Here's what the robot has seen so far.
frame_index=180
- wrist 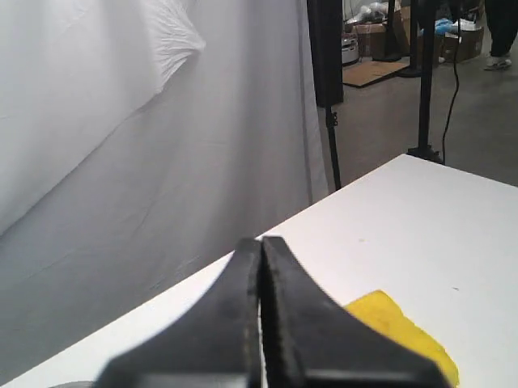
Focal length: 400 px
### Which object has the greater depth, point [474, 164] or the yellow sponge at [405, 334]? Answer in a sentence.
Checking point [474, 164] against the yellow sponge at [405, 334], the farther from the camera turns out to be point [474, 164].

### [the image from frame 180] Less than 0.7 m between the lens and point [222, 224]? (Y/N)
N

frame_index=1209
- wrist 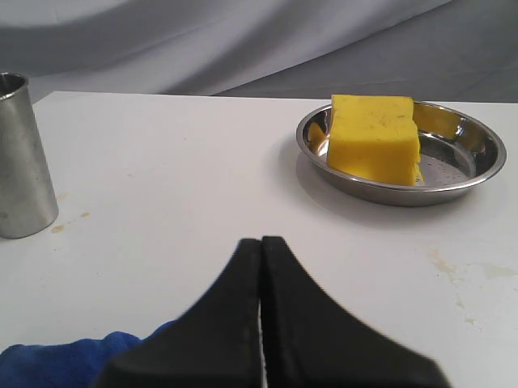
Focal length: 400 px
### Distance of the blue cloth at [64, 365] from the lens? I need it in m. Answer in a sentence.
The blue cloth at [64, 365] appears at a camera distance of 0.26 m.

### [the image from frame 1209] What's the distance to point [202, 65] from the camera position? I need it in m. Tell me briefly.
The photo places point [202, 65] at a depth of 1.12 m.

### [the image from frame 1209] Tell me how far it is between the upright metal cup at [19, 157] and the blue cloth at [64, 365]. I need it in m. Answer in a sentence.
A string stretched from the upright metal cup at [19, 157] to the blue cloth at [64, 365] would measure 0.21 m.

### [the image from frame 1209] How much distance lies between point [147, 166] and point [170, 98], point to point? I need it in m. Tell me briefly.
Between point [147, 166] and point [170, 98], the distance is 0.23 m.

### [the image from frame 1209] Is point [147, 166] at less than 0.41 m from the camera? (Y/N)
N

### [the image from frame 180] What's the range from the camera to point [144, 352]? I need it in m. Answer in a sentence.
From where the picture was taken, point [144, 352] is about 0.06 m away.

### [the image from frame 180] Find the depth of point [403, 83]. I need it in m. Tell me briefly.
Measured from the camera, point [403, 83] is 3.44 m away.

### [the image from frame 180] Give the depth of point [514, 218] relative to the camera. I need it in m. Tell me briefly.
In camera coordinates, point [514, 218] has a depth of 0.65 m.

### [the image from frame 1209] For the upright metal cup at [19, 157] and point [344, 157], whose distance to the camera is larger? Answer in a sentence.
Between the upright metal cup at [19, 157] and point [344, 157], the more distant from the lens is point [344, 157].

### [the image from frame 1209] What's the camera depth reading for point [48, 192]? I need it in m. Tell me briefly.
Point [48, 192] has a depth from the camera of 0.42 m.

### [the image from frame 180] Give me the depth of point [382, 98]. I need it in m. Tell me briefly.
Point [382, 98] sits 3.21 m from the camera.

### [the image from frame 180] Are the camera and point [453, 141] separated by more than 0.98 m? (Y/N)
Y

